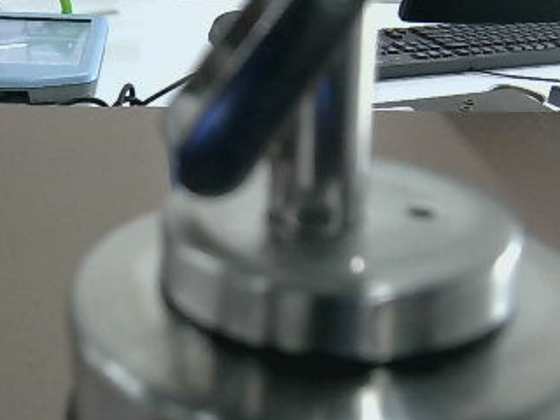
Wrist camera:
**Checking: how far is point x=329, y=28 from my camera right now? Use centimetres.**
The camera is 14.5 cm from point x=329, y=28.

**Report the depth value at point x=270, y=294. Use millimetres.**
It's 158 mm away.

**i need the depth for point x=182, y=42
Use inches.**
41.0 in.

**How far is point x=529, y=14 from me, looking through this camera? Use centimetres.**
75.2 cm, roughly.

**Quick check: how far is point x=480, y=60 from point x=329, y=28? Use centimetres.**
~94.6 cm

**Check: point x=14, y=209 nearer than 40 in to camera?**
Yes

